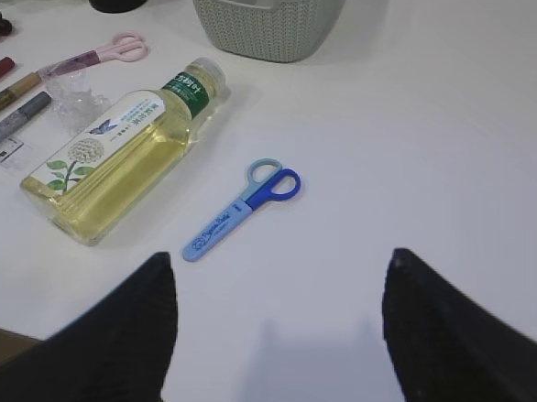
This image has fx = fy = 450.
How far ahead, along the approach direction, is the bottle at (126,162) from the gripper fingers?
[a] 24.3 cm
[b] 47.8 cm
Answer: a
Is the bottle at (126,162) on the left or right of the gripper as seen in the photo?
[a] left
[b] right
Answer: a
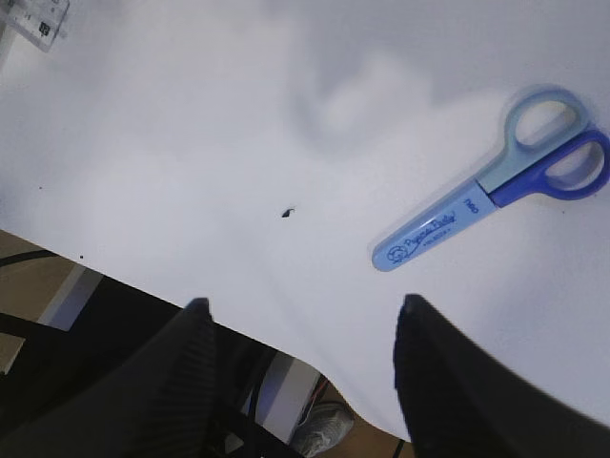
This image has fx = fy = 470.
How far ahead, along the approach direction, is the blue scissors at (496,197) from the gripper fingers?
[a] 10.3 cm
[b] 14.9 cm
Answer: a
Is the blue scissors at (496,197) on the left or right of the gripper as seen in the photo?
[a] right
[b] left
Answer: a
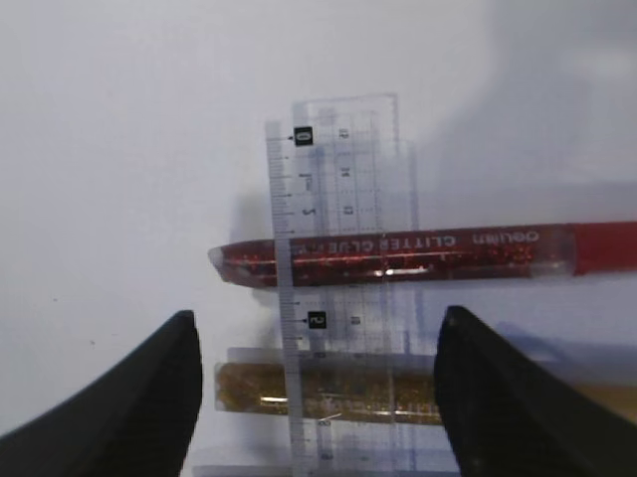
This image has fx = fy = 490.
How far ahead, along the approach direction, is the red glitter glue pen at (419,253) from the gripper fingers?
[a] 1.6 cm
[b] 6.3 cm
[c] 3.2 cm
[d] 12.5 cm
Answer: a
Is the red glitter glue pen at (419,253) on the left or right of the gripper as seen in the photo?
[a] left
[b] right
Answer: b
